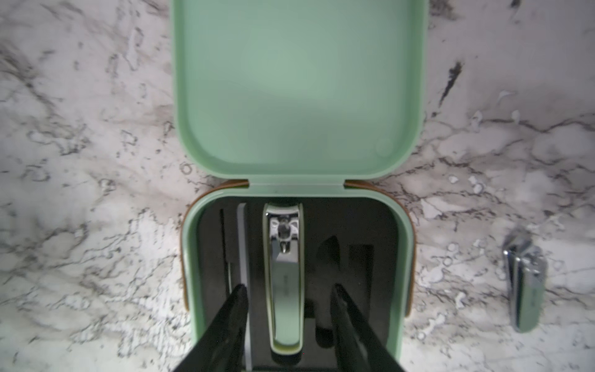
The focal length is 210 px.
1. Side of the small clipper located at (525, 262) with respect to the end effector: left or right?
Right!
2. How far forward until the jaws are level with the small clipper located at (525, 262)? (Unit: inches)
About 0.9 in along the axis.
